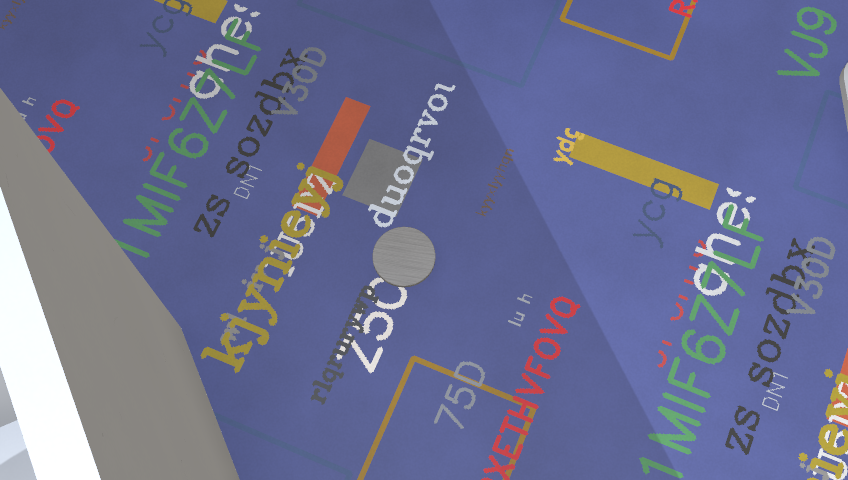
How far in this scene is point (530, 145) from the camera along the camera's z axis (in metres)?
0.442

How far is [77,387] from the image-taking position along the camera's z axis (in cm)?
19.1

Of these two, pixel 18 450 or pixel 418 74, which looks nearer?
pixel 18 450

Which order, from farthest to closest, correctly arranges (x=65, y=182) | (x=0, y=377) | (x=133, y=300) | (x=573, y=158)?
(x=573, y=158) → (x=0, y=377) → (x=133, y=300) → (x=65, y=182)

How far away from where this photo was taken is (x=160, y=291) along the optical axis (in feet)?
1.382

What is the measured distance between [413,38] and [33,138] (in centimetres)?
22.7

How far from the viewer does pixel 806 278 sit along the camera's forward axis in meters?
0.422

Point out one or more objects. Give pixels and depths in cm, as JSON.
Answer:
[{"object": "coin", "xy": [403, 257], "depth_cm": 42.3}]

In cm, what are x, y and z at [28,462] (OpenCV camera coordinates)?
(-14.0, 7.9, 39.6)

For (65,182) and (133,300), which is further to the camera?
(133,300)

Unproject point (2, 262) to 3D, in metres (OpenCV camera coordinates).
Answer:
(-0.072, 0.004, 0.192)

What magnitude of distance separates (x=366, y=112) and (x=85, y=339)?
0.802 ft

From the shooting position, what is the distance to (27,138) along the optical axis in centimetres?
24.8

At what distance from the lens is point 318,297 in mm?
420

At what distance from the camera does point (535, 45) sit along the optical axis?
0.457 m

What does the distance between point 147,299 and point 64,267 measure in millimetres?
122

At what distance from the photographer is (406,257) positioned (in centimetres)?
42.3

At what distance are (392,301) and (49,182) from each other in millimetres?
185
